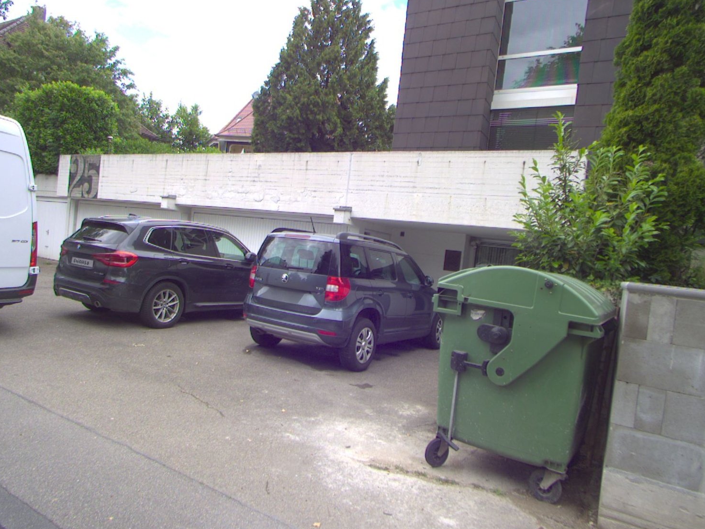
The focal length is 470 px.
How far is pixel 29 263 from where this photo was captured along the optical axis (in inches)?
229

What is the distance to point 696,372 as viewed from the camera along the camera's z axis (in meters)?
2.69

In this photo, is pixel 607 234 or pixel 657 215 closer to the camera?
pixel 607 234

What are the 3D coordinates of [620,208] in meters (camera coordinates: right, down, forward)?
(2.52, -0.50, 4.61)

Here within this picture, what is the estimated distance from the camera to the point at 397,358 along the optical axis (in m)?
7.09

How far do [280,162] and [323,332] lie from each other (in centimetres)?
619

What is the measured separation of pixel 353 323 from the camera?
5.66m

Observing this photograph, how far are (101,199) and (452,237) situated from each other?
34.6 ft

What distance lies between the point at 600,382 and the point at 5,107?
2428 cm

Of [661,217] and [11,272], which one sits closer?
[661,217]

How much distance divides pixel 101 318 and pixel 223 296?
197 centimetres

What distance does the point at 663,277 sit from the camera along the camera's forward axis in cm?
439

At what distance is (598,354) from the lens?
3244 mm

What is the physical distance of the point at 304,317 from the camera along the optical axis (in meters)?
5.61

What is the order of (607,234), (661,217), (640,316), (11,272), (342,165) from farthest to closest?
(342,165)
(11,272)
(661,217)
(607,234)
(640,316)

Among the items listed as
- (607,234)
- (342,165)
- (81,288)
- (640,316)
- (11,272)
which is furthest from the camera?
(342,165)

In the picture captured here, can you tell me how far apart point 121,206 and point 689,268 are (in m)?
14.4

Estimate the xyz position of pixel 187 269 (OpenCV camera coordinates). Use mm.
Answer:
(-2626, 79, 7355)

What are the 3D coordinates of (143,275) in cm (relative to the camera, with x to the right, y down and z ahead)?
(-304, 16, 671)

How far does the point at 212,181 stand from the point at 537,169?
886 centimetres

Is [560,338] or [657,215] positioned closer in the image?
[560,338]

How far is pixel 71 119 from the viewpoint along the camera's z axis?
49.2ft

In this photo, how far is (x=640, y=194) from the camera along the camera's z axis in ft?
13.8
